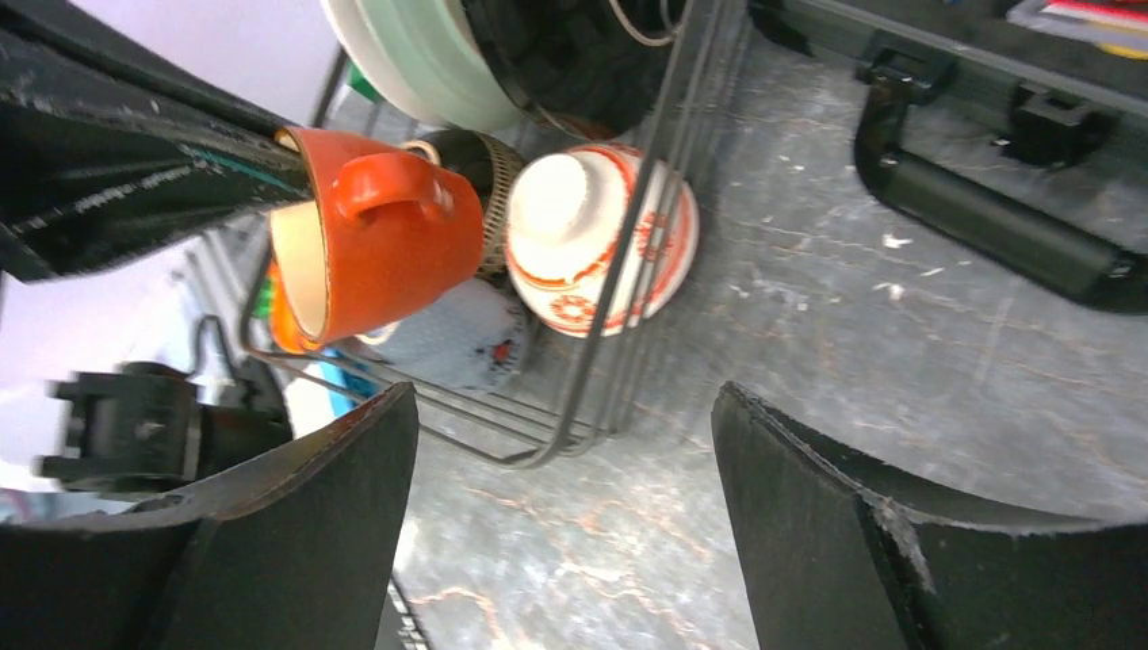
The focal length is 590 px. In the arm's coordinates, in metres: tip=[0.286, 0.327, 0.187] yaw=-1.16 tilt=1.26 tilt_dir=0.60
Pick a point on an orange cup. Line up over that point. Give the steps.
Orange cup: pixel (377, 244)
Where the gripper would land: (745, 455)
Gap right in the image: about -0.042 m
Gap up in the image: about 0.040 m
Image right, in the arm's axes = (cos(yaw), sin(yaw)) = (cos(-1.16), sin(-1.16)) = (0.399, -0.917)
Image up, in the arm's axes = (-sin(yaw), cos(yaw)) = (0.917, 0.399)
Move = gap right * image right + gap up * image up = -0.042 * (0.399, -0.917) + 0.040 * (0.917, 0.399) = (0.020, 0.054) m
New position = tip + move = (0.286, 0.327) + (0.020, 0.054) = (0.306, 0.381) m
Length of the move = sqrt(0.020^2 + 0.054^2) = 0.058 m
Lined up before moving (within 0.02 m)? 0.058 >= 0.02, so no
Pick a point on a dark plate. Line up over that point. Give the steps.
Dark plate: pixel (580, 75)
Where the gripper would land: (745, 455)
Gap right in the image: about -0.036 m
Gap up in the image: about 0.173 m
Image right, in the arm's axes = (cos(yaw), sin(yaw)) = (cos(-1.16), sin(-1.16)) = (0.399, -0.917)
Image up, in the arm's axes = (-sin(yaw), cos(yaw)) = (0.917, 0.399)
Move = gap right * image right + gap up * image up = -0.036 * (0.399, -0.917) + 0.173 * (0.917, 0.399) = (0.144, 0.102) m
New position = tip + move = (0.286, 0.327) + (0.144, 0.102) = (0.430, 0.429) m
Length of the move = sqrt(0.144^2 + 0.102^2) = 0.176 m
Lined up before moving (within 0.02 m)? 0.176 >= 0.02, so no
